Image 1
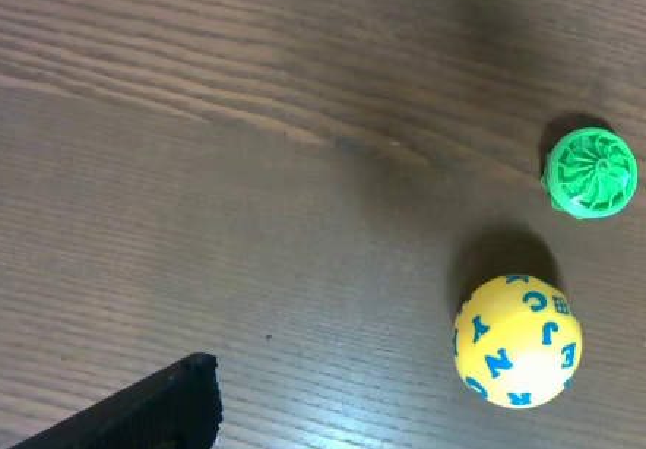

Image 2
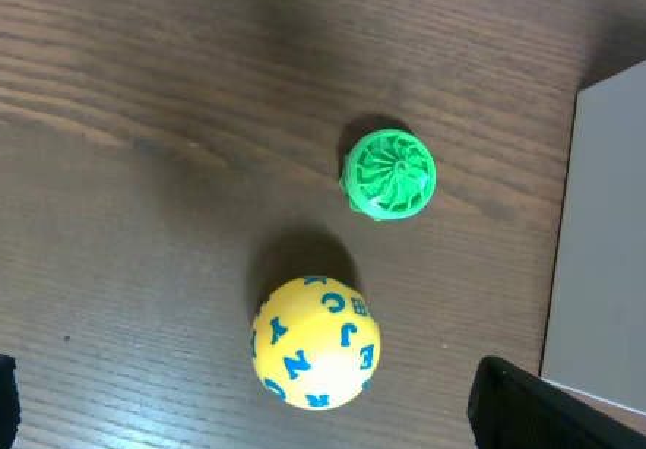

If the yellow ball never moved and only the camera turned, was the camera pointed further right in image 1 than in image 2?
No.
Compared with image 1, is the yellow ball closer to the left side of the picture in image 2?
Yes.
